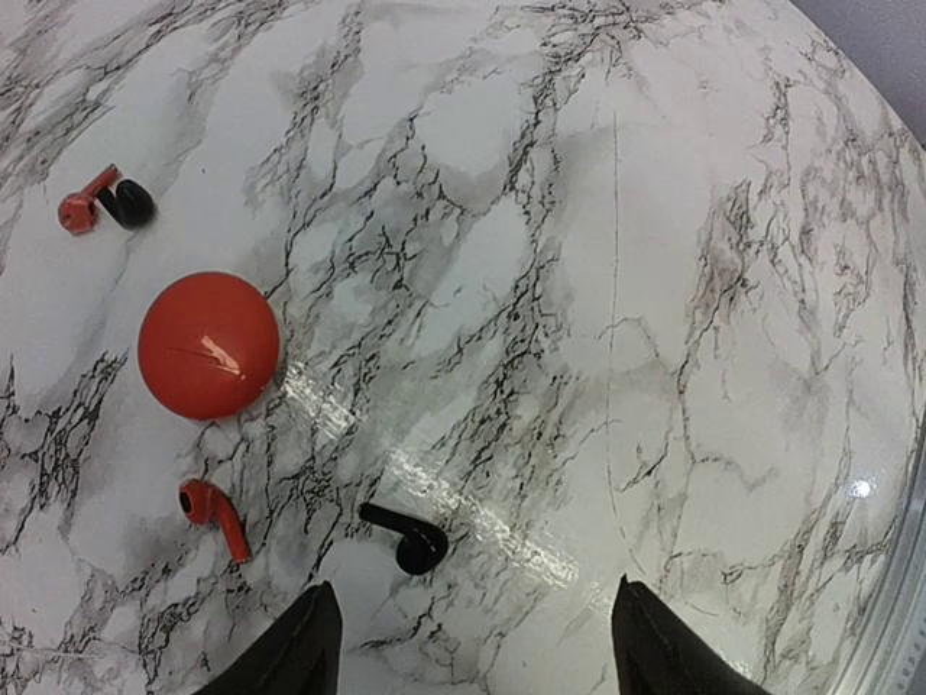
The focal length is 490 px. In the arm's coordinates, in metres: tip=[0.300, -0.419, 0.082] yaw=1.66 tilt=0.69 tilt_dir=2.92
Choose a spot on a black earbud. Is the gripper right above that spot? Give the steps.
Black earbud: at (130, 206)
Going straight down, the gripper lands at: (433, 561)
Offset right in the picture ≈ -0.118 m
Offset up in the picture ≈ 0.121 m
Picture right, in the arm's axes = (cos(yaw), sin(yaw)) = (cos(1.66), sin(1.66)) = (-0.089, 0.996)
Picture up, in the arm's axes = (-sin(yaw), cos(yaw)) = (-0.996, -0.089)
Move = offset right × picture right + offset up × picture up = -0.118 × (-0.089, 0.996) + 0.121 × (-0.996, -0.089) = (-0.110, -0.128) m
Target = tip + move = (0.300, -0.419) + (-0.110, -0.128) = (0.190, -0.547) m
Length of the move = √((-0.110)² + (-0.128)²) = 0.169 m
Lined up (within 0.02 m)? 0.169 ≥ 0.02, so no
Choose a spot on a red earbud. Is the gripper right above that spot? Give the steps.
Red earbud: at (204, 503)
Going straight down, the gripper lands at: (433, 561)
Offset right in the picture ≈ -0.075 m
Offset up in the picture ≈ 0.018 m
Picture right, in the arm's axes = (cos(yaw), sin(yaw)) = (cos(1.66), sin(1.66)) = (-0.089, 0.996)
Picture up, in the arm's axes = (-sin(yaw), cos(yaw)) = (-0.996, -0.089)
Move = offset right × picture right + offset up × picture up = -0.075 × (-0.089, 0.996) + 0.018 × (-0.996, -0.089) = (-0.011, -0.076) m
Target = tip + move = (0.300, -0.419) + (-0.011, -0.076) = (0.289, -0.495) m
Length of the move = √((-0.011)² + (-0.076)²) = 0.077 m
Lined up (within 0.02 m)? 0.077 ≥ 0.02, so no
